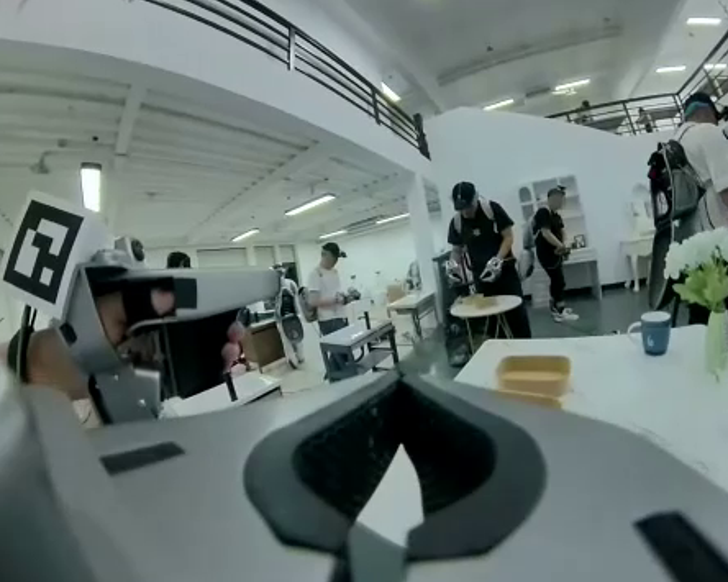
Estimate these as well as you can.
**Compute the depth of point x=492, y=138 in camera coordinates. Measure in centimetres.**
Approx. 323.6 cm.

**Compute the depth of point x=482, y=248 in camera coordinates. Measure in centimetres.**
Approx. 169.4 cm.

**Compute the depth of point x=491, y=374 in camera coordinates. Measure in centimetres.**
Approx. 57.5 cm.

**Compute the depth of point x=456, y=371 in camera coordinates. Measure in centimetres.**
Approx. 210.5 cm.

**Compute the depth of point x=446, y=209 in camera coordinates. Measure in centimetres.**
Approx. 387.2 cm.

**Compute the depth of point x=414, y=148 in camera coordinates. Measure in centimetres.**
Approx. 350.5 cm.

